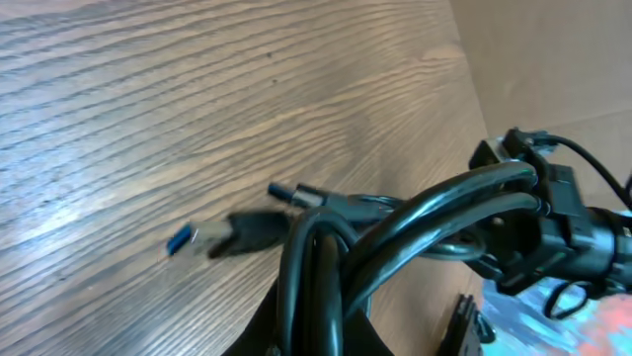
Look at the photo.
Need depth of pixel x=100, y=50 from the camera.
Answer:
0.188 metres
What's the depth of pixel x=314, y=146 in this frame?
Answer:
0.312 metres
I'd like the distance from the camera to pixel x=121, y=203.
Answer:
0.185 metres
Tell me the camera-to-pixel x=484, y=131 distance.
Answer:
0.751 metres
